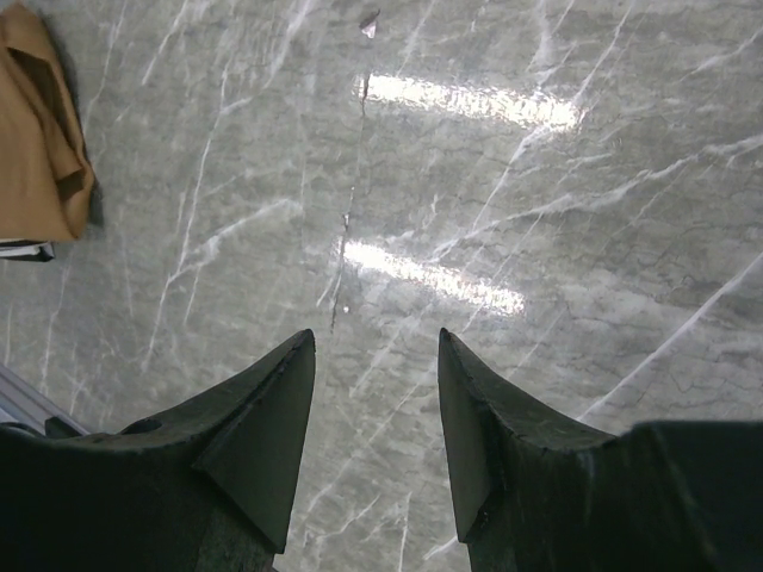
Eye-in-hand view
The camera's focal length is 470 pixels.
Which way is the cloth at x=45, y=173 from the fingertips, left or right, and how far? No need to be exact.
From here, 27 centimetres to the left.
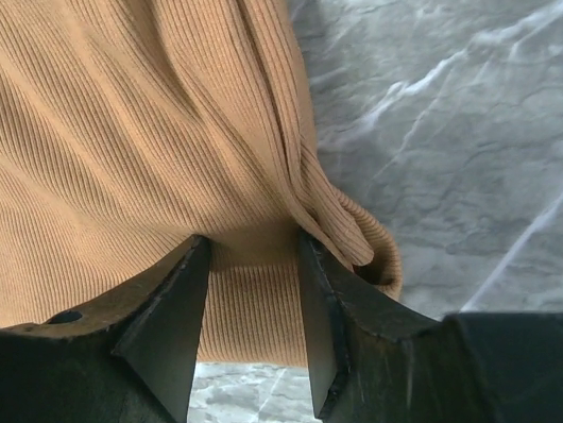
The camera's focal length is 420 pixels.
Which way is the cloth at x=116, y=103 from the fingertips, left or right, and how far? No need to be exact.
From here, 4 centimetres to the left.
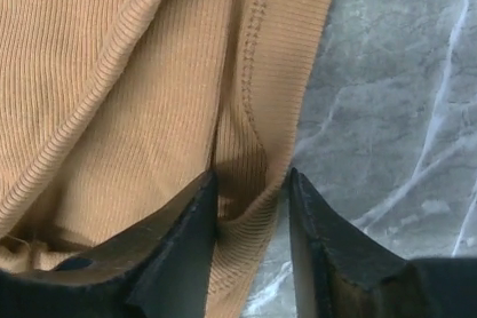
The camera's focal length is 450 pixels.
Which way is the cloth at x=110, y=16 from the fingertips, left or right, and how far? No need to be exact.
From here, 4 centimetres to the left.
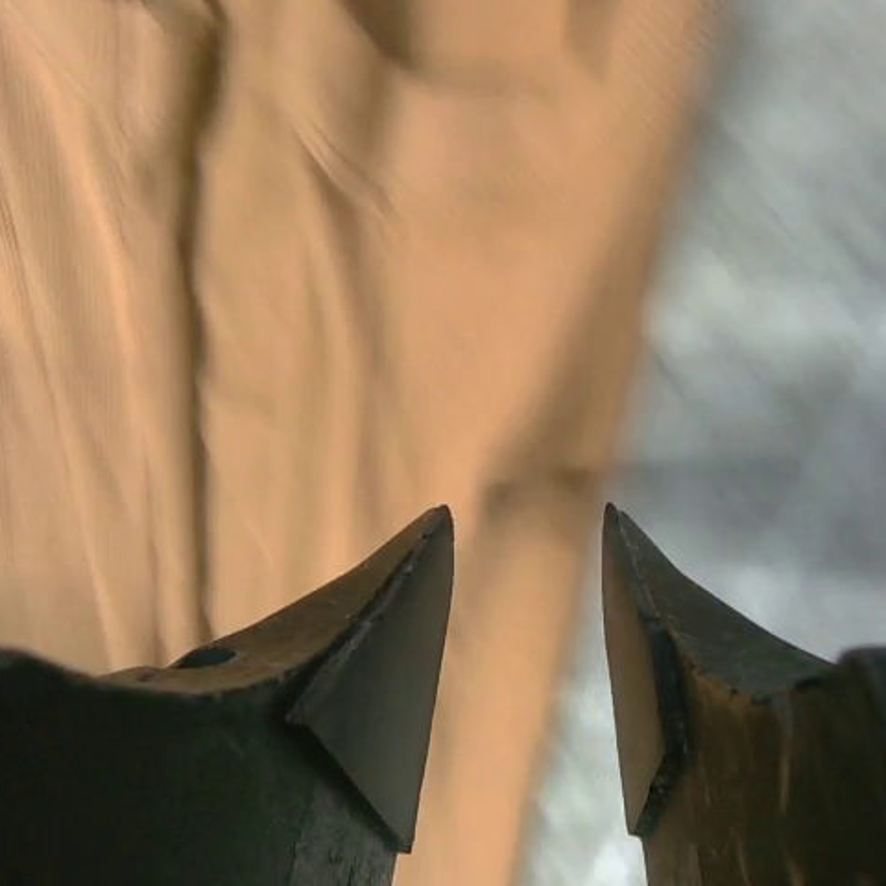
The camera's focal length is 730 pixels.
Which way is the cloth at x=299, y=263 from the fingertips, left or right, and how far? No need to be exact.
From here, 5 centimetres to the left.
